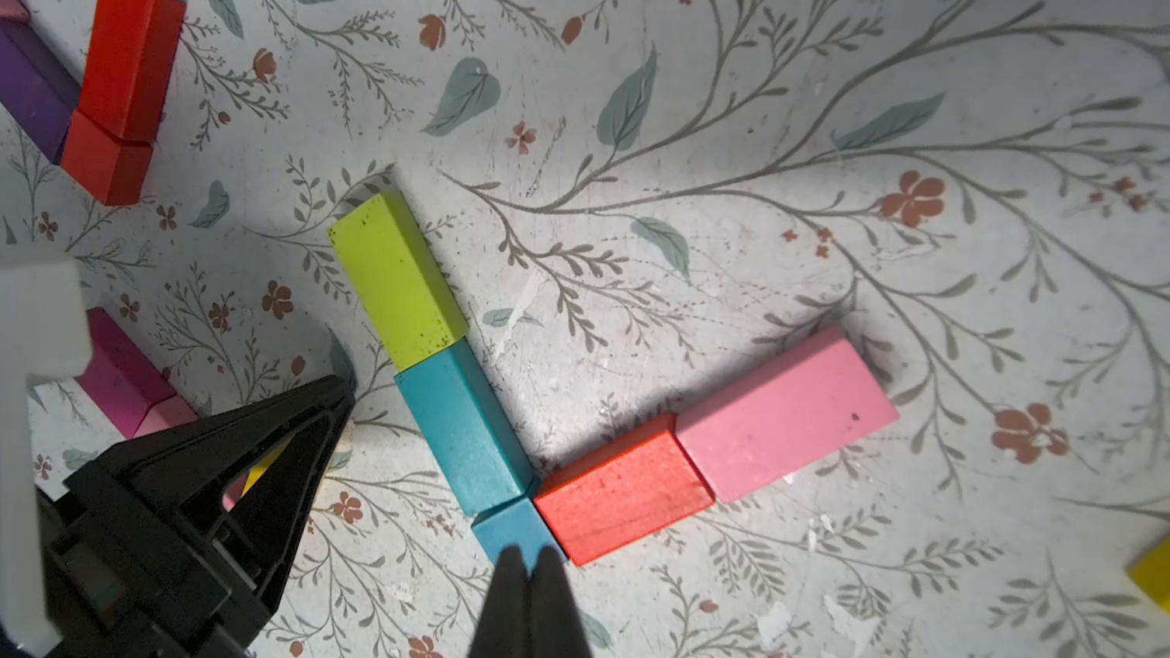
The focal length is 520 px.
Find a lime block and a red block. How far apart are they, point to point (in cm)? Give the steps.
Lime block: pixel (397, 281), depth ≈ 19.8 cm
Red block: pixel (624, 488), depth ≈ 18.6 cm
Gap in the image plane ≈ 10.8 cm
Depth gap = 19.8 − 18.6 = 1.2 cm
Straight-line distance = √(gap in the image plane² + depth gap²) = √(10.8² + 1.2²) = 10.9 cm
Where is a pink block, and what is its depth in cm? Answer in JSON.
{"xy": [784, 413], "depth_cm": 16.6}
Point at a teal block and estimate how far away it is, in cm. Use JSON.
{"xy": [464, 434], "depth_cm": 20.1}
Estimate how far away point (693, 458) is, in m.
0.177
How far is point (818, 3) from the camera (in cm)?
15.6
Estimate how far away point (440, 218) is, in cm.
20.5
